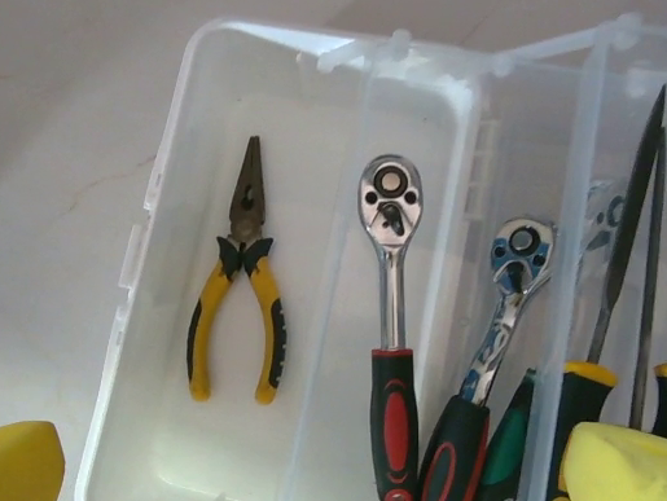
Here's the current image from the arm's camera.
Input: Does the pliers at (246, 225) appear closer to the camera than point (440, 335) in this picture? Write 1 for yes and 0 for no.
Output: 0
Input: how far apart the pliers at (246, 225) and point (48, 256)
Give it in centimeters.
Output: 13.4
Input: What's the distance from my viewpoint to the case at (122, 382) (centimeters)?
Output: 24.1
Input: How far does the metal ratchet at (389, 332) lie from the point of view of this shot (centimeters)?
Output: 21.6
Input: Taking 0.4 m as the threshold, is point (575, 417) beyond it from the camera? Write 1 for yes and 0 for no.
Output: 0
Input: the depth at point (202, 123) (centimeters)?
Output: 28.8
